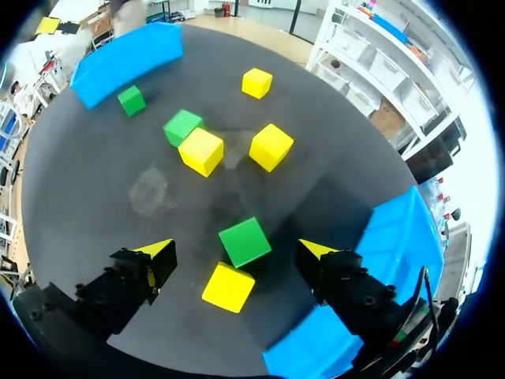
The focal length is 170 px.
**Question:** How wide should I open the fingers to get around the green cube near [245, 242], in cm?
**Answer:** 2.9 cm

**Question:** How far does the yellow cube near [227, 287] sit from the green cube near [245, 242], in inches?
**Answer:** 1.4 in

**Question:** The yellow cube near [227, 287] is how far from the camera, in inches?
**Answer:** 3.9 in

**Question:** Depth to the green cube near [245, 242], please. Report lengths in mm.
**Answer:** 113 mm

